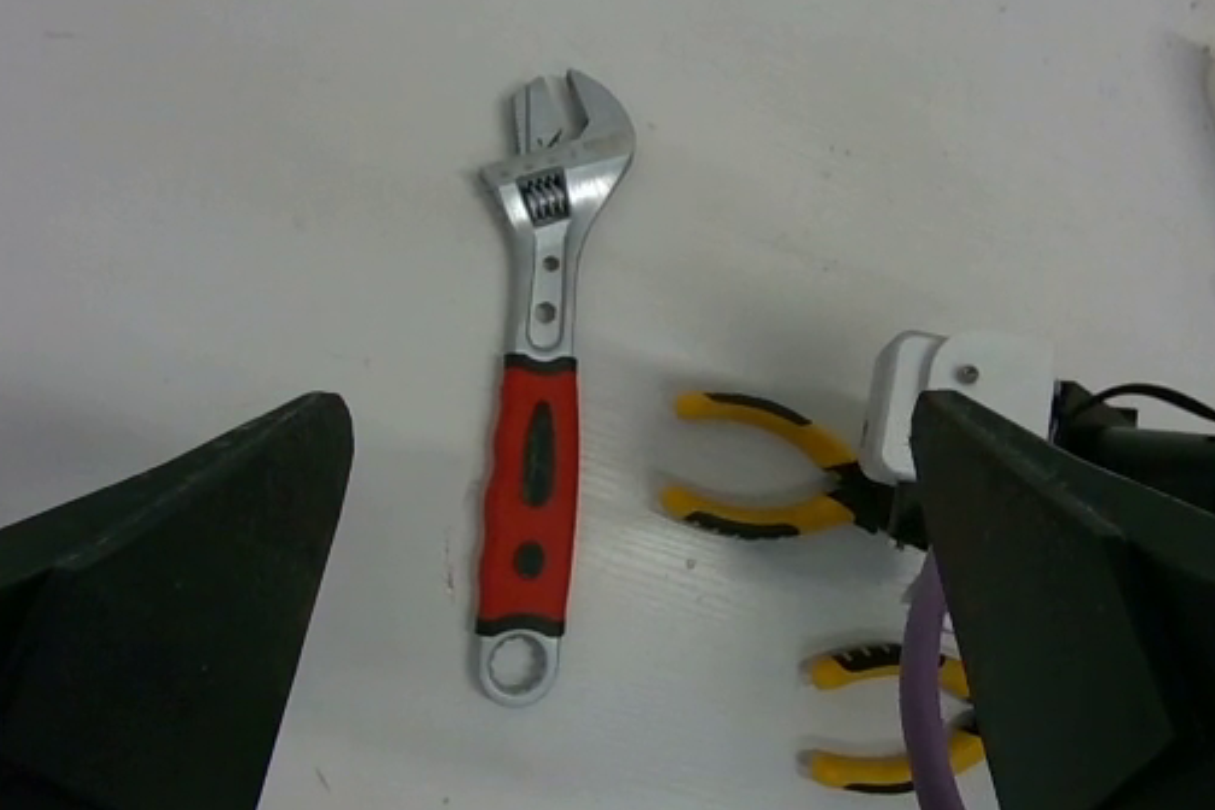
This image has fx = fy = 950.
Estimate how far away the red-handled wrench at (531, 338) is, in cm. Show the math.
Real size ≈ 24.8 cm
Edge pixels: (481, 683), (570, 73)
Size in the image = √((570 − 481)² + (683 − 73)²) = 616 px
Depth = focal length × real size ÷ size in the image = 950 × 24.8 ÷ 616 = 38.2 cm
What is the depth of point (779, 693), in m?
0.39
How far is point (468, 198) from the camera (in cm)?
39.1
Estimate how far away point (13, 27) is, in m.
0.36
